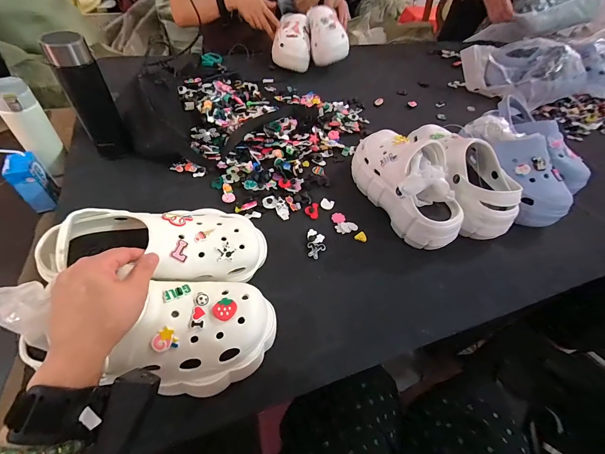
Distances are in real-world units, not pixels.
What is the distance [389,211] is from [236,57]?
2.184ft

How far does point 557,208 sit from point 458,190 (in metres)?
0.189

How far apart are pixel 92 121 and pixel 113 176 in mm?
102

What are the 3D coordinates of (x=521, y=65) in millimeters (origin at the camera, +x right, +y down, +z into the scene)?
(639, -471, 839)

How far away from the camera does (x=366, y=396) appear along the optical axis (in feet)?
1.656

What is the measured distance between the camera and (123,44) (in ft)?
6.230

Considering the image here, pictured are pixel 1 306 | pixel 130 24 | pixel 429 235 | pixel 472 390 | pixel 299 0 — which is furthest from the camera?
pixel 130 24

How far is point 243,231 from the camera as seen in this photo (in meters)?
0.401

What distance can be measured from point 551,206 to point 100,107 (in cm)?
83.1

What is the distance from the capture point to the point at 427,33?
1207mm

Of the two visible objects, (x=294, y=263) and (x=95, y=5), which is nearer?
(x=294, y=263)

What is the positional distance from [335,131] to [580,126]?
0.728m

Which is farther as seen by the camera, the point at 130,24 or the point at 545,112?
the point at 130,24

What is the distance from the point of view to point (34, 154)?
591 mm

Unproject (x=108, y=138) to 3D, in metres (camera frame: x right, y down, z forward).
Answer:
(-0.374, -0.170, 0.554)

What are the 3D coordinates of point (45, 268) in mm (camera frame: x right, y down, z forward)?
(-301, 48, 336)

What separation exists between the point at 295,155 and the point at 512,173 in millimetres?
415

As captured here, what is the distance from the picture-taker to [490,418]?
1.576 ft

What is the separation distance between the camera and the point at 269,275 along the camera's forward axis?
483mm

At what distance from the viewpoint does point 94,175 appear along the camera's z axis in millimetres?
551

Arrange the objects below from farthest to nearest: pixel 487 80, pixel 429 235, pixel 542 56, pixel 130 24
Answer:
pixel 130 24, pixel 487 80, pixel 542 56, pixel 429 235

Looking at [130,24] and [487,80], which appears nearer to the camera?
[487,80]

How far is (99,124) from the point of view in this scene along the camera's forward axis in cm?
53.5
